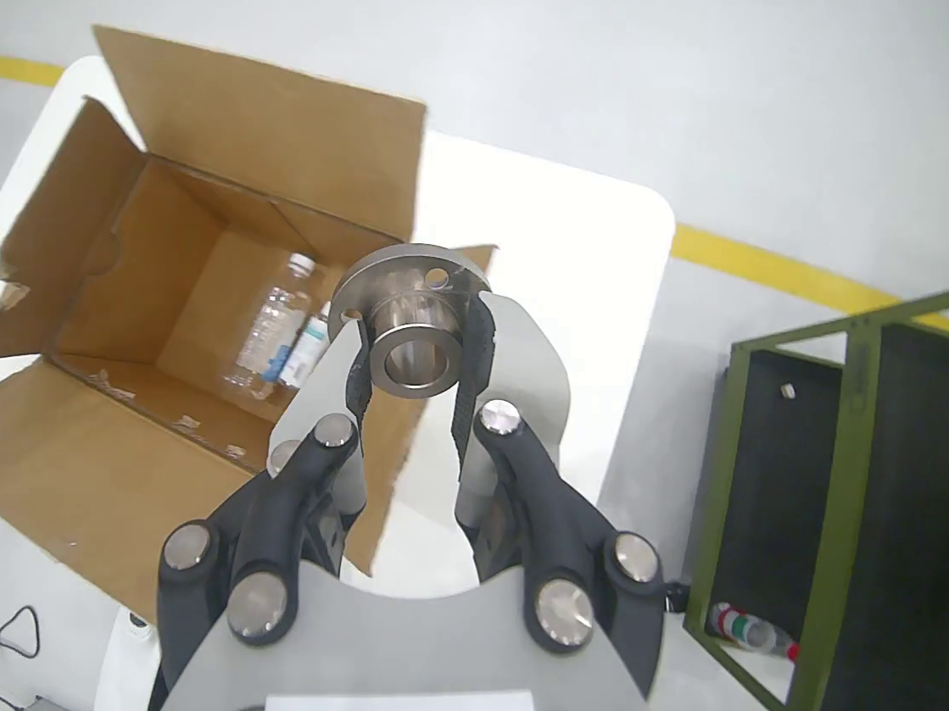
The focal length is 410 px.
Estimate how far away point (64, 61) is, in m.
1.38
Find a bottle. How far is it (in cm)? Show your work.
Position in the image: (283, 308)
Edge pixels: (242, 396), (309, 258)
Span in pixels = √((309 − 242)² + (396 − 258)²) = 153 px
Actual span ≈ 19.1 cm
Distance = focal length × actual span ÷ span in pixels = 410 × 19.1 ÷ 153 = 51.2 cm
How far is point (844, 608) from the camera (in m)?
0.52
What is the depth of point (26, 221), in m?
0.30
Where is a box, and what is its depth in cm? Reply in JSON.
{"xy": [136, 262], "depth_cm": 43.9}
